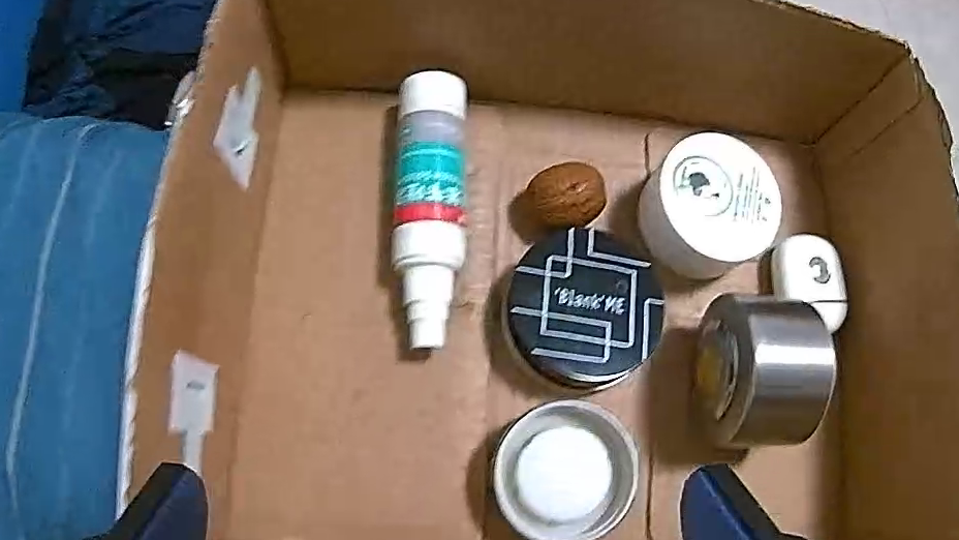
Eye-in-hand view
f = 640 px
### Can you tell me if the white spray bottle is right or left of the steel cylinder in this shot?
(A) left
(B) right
A

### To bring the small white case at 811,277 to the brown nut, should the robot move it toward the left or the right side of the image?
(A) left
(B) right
A

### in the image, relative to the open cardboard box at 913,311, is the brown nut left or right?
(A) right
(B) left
B

